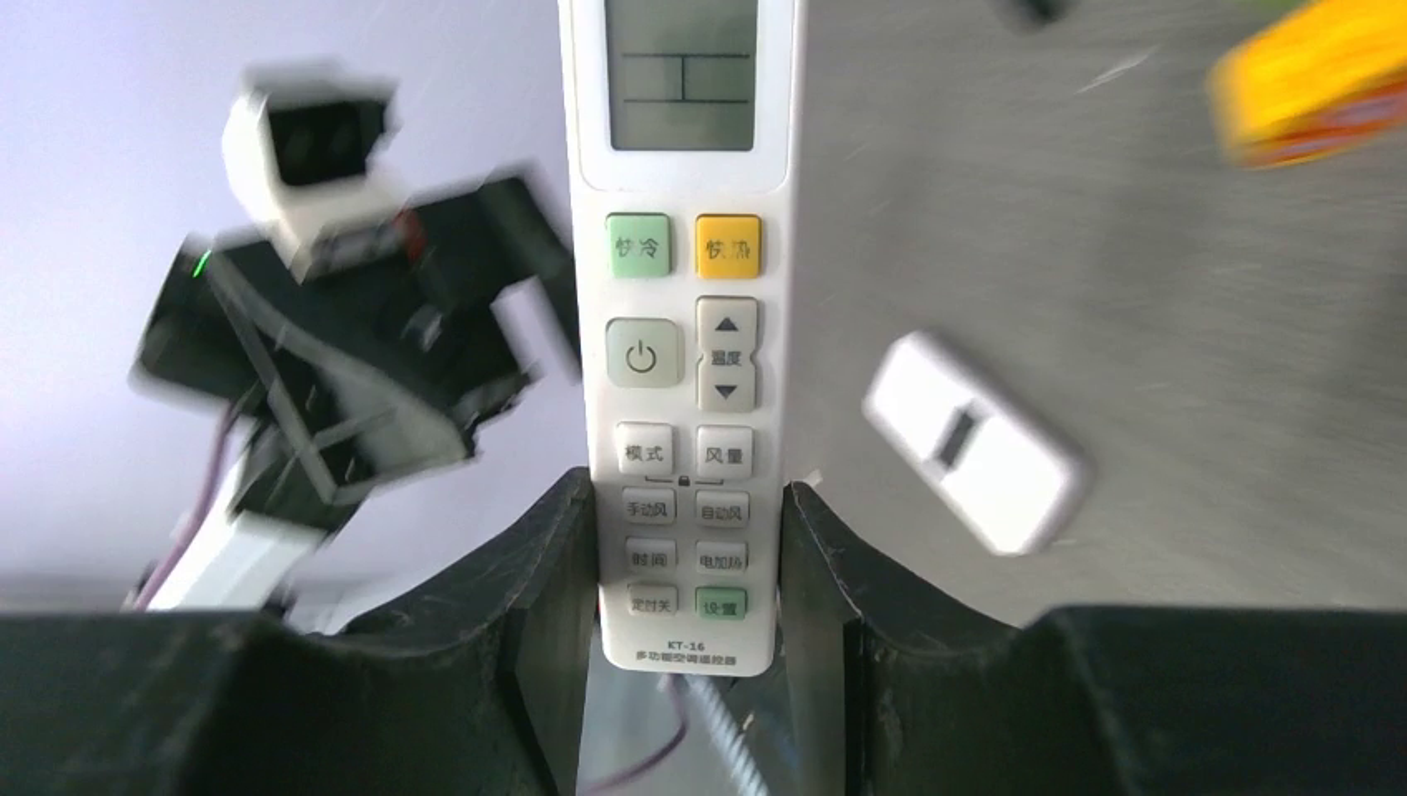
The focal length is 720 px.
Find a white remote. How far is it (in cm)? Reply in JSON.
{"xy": [681, 67], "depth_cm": 9.8}
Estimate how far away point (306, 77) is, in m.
0.282
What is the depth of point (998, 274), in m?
0.374
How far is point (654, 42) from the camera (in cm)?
9.7
